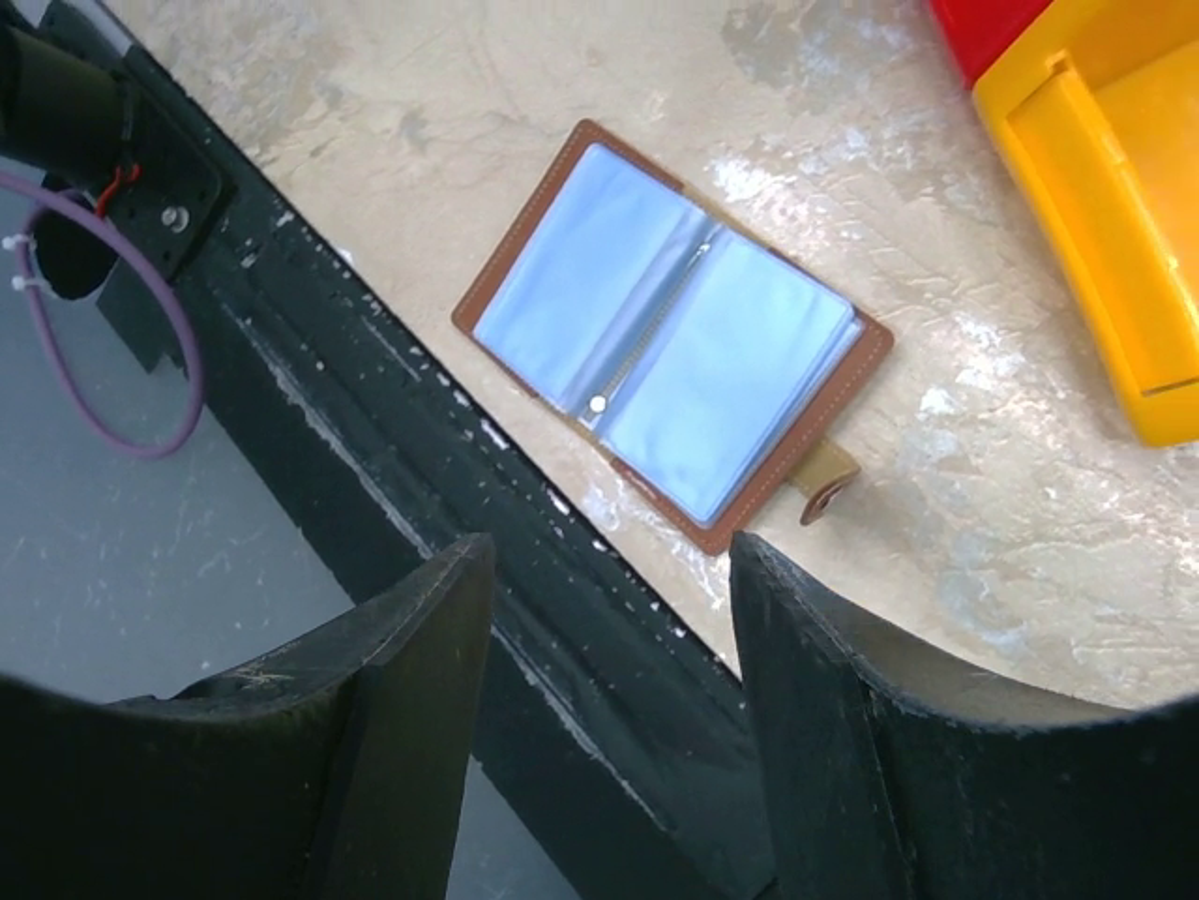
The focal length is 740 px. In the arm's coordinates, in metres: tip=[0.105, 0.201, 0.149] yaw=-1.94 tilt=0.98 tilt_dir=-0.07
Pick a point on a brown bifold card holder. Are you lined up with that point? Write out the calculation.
Brown bifold card holder: at (634, 308)
Spot straight below the gripper: (762, 524)
Error right in the picture ≈ -0.045 m
Error up in the picture ≈ 0.083 m
Picture right, in the arm's axes = (cos(yaw), sin(yaw)) = (cos(-1.94), sin(-1.94)) = (-0.361, -0.933)
Picture up, in the arm's axes = (-sin(yaw), cos(yaw)) = (0.933, -0.361)
Move = error right * picture right + error up * picture up = -0.045 * (-0.361, -0.933) + 0.083 * (0.933, -0.361) = (0.094, 0.012) m
Goal = tip + move = (0.105, 0.201) + (0.094, 0.012) = (0.199, 0.213) m
Distance to move = sqrt(0.094^2 + 0.012^2) = 0.095 m
Lined up (within 0.02 m)? 0.095 >= 0.02, so no
